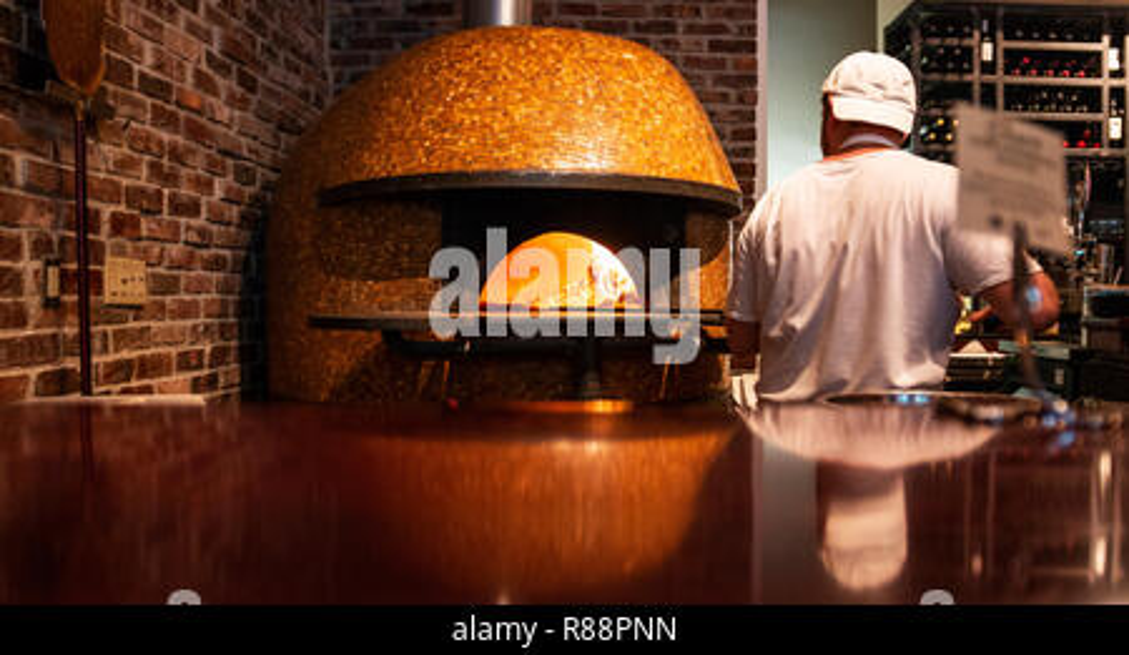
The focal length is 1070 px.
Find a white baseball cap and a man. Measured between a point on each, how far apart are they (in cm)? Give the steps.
White baseball cap: pixel (874, 91), depth ~ 239.6 cm
Man: pixel (864, 254), depth ~ 232.1 cm
Difference across the image ~ 37.2 cm
Depth difference = 239.6 - 232.1 = 7.5 cm
Total distance = sqrt(difference across the image**2 + depth difference**2) = sqrt(37.2**2 + 7.5**2) = 37.9 cm
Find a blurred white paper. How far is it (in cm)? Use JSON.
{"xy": [1012, 176], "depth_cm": 151.1}
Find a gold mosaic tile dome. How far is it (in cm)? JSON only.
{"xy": [452, 154], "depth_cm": 328.7}
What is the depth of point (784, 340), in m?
2.44
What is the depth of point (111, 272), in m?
2.98
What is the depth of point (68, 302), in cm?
279.5
